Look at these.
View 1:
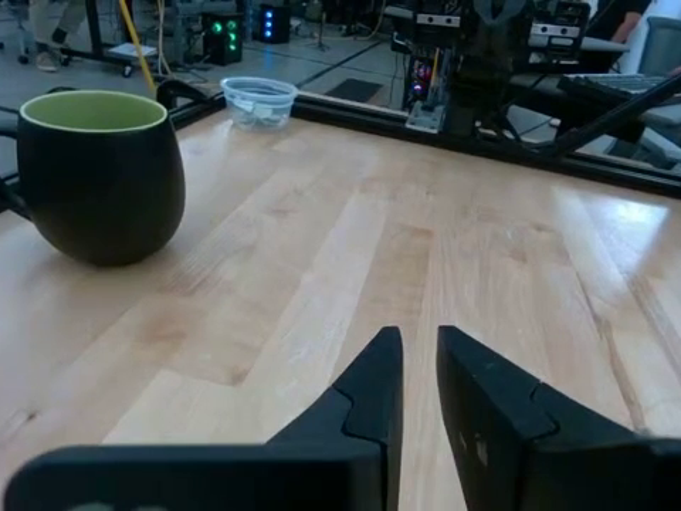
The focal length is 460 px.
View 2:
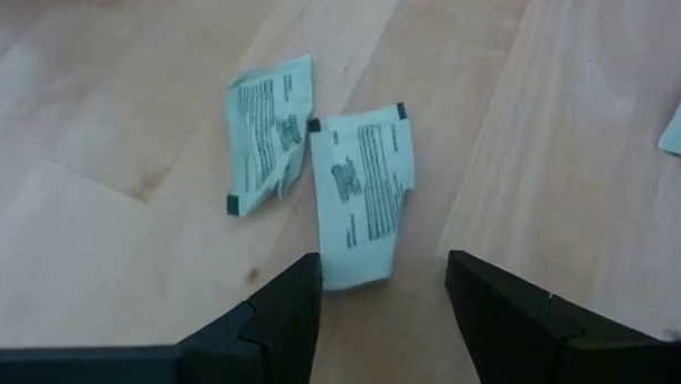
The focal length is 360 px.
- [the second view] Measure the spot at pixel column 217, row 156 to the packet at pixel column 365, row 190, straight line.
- 53 mm
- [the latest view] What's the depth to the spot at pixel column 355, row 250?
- 110 mm
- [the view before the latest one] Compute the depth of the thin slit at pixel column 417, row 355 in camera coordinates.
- 303 mm
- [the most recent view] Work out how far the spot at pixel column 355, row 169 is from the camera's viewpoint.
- 118 mm
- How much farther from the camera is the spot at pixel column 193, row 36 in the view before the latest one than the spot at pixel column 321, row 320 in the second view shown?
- 4501 mm
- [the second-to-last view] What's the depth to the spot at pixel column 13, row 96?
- 3278 mm
